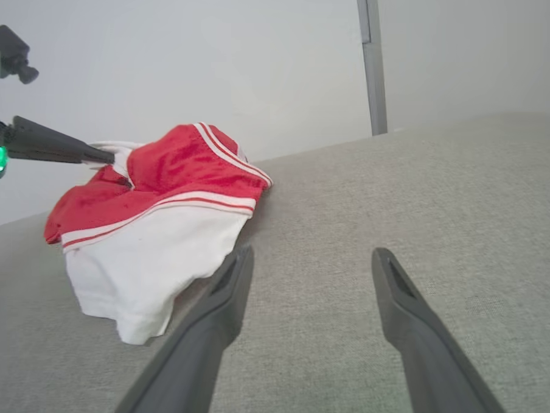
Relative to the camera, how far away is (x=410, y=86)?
552 mm

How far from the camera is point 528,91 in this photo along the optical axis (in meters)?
0.534

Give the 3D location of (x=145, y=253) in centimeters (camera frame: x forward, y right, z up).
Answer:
(22.9, -9.3, -3.4)

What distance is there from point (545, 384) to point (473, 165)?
20.6cm

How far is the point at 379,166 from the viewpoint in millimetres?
316

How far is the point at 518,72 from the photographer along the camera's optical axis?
0.517 meters

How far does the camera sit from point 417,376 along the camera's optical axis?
0.226 ft

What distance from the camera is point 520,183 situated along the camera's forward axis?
0.236 m

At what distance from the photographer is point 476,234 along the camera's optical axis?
20.5cm

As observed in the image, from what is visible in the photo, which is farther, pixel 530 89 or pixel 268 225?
pixel 530 89

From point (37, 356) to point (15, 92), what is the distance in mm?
565

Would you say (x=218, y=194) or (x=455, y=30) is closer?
(x=218, y=194)

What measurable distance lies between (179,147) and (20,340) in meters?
0.200

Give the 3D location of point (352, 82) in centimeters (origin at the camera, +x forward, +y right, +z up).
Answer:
(54.8, 14.4, 23.2)

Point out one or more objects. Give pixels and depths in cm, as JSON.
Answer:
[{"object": "pale wall", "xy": [194, 58], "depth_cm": 54.2}]

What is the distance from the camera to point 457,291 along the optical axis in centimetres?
17.4

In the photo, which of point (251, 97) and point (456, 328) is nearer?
point (456, 328)

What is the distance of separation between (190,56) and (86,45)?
17.8 centimetres
